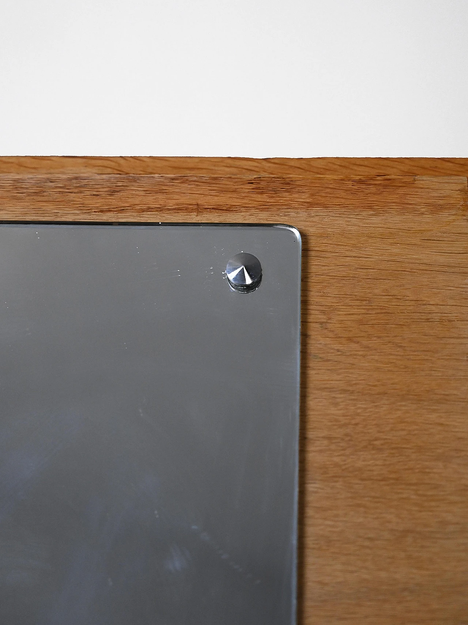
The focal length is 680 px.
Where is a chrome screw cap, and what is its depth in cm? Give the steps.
Pixel: (244, 272)
Endpoints: (242, 252), (246, 292)
Size in the image = √((246 - 242)² + (292 - 252)²) = 40 px
Real size ≈ 1.7 cm
Distance = focal length · real size / size in the image = 680 · 1.7 / 40 = 28.9 cm
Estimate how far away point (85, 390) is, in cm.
27.5
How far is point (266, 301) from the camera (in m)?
0.280
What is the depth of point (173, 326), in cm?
27.8
